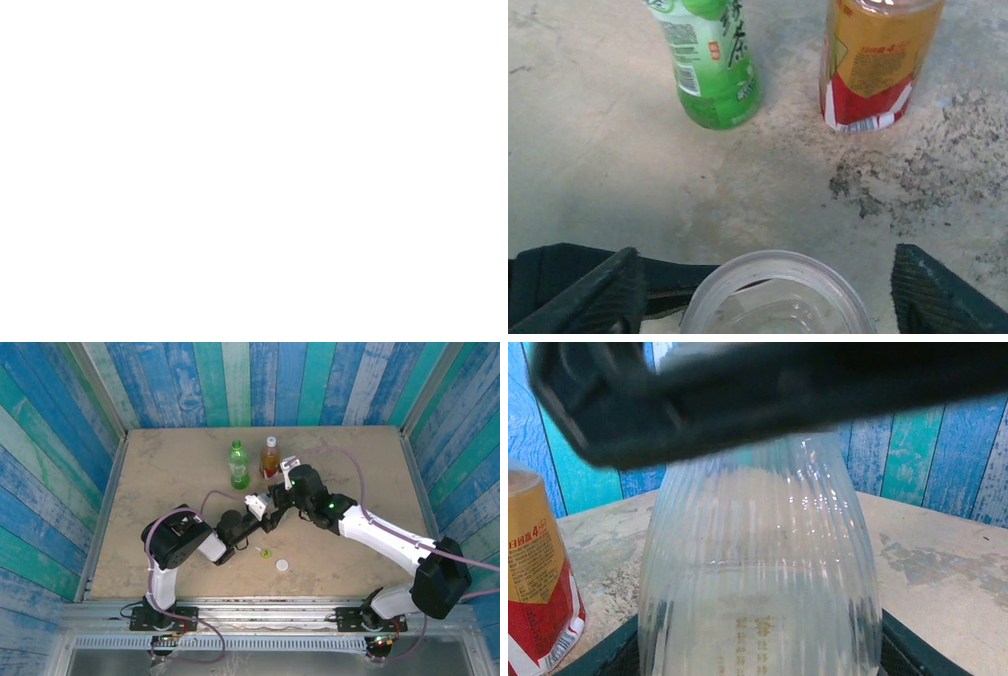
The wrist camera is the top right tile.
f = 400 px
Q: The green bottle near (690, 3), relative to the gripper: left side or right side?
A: left
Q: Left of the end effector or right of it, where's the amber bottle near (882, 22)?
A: right
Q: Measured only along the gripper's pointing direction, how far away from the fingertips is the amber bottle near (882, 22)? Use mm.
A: 152 millimeters
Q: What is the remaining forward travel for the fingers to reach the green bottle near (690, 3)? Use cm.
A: 15.4 centimeters
